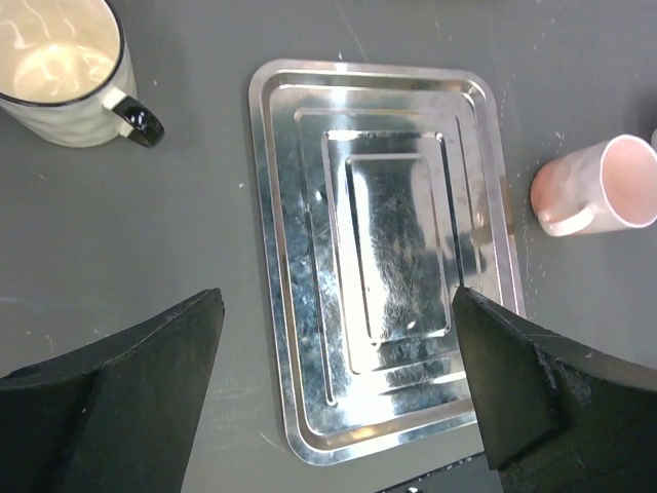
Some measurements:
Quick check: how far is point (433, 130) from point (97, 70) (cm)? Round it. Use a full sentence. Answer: A straight line from point (433, 130) to point (97, 70) would be 30 centimeters long.
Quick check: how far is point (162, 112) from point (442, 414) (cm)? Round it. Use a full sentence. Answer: A straight line from point (162, 112) to point (442, 414) would be 37 centimeters long.
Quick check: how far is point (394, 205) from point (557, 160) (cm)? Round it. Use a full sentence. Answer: A straight line from point (394, 205) to point (557, 160) would be 19 centimeters long.
